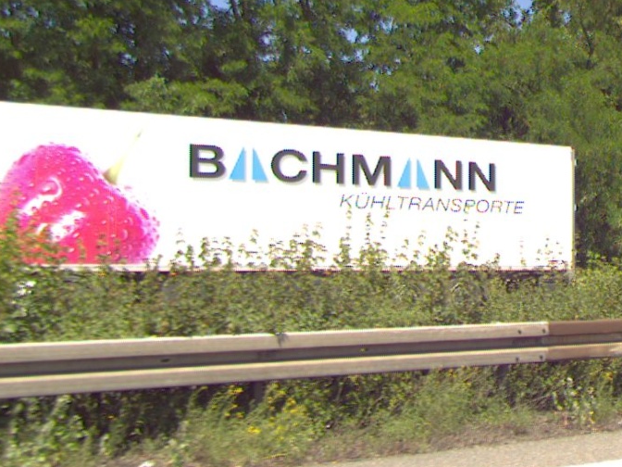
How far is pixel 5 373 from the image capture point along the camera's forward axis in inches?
225

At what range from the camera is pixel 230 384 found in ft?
20.4

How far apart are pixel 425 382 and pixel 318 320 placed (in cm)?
97

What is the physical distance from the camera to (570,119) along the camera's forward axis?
1353 inches

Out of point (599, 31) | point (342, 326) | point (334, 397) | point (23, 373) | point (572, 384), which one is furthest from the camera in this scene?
point (599, 31)

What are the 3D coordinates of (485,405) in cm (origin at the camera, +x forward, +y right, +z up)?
(670, 130, -124)

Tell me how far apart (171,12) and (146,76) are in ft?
8.78

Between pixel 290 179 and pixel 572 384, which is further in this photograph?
pixel 290 179

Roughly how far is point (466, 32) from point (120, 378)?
101ft

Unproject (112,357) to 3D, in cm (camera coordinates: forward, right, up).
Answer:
(592, -117, -72)

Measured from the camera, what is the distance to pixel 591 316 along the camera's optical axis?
7006 mm

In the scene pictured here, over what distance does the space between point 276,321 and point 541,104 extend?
3100cm

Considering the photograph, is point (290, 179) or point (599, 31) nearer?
point (290, 179)

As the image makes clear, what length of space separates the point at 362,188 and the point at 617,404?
12.9 m

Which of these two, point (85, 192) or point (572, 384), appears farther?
point (85, 192)

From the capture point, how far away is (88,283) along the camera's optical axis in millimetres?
7220

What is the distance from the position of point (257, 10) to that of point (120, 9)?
17.6 feet

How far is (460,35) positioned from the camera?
3494cm

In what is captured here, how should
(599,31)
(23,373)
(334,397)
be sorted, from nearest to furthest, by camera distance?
(23,373)
(334,397)
(599,31)

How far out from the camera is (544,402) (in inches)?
290

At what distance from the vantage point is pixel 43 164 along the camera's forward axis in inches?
697

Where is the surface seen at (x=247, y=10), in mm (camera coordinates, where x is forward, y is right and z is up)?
(33569, -2111, 7638)

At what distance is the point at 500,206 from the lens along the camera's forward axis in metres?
20.8
